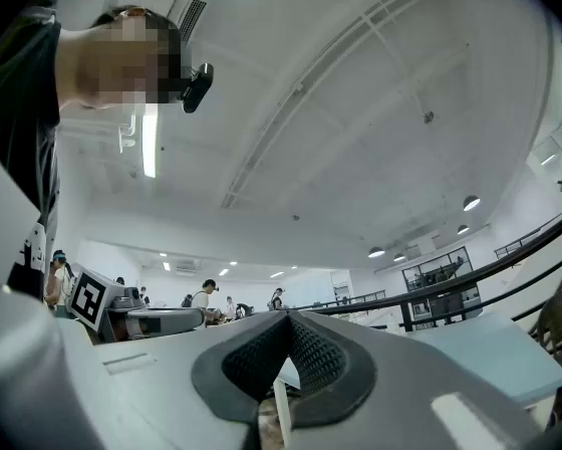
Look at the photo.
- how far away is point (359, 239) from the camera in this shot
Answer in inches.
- About 227.5 inches
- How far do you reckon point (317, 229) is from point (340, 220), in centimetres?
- About 85.0 centimetres
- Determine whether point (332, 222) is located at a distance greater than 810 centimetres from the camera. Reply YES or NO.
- NO
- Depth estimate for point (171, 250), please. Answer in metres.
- About 2.943 metres
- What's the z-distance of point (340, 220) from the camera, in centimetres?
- About 490.3 centimetres
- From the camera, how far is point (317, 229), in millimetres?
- About 5170 millimetres
